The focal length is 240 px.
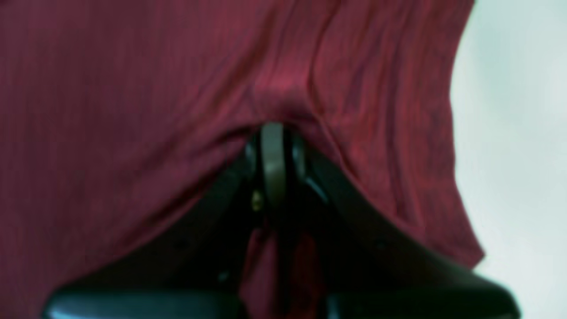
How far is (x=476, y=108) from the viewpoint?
0.356 ft

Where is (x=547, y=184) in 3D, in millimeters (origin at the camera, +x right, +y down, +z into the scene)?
(113, 11, 103)

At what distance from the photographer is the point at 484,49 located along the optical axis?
11.1 cm

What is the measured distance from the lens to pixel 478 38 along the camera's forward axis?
0.366 ft

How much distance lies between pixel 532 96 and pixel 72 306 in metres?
0.169

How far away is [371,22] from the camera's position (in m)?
0.112

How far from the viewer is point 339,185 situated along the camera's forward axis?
79mm

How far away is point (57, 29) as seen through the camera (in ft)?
0.394

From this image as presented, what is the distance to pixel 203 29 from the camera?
11.9 centimetres

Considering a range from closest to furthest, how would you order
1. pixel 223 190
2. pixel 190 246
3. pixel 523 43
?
pixel 190 246
pixel 223 190
pixel 523 43

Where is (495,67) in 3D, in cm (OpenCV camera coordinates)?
(9.7, -4.2, 11.0)

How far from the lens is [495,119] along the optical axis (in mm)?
107

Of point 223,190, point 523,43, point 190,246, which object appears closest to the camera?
point 190,246

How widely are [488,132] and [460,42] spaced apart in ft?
0.143

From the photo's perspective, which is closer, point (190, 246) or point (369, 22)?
point (190, 246)

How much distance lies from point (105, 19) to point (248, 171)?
111 mm

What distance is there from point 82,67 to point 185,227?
111 mm

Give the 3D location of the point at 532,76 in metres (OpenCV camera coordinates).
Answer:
(0.112, -0.038, 0.108)

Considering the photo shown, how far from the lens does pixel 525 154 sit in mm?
105

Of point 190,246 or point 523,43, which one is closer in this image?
point 190,246

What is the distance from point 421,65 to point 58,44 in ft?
0.585

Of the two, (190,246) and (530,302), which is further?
(530,302)
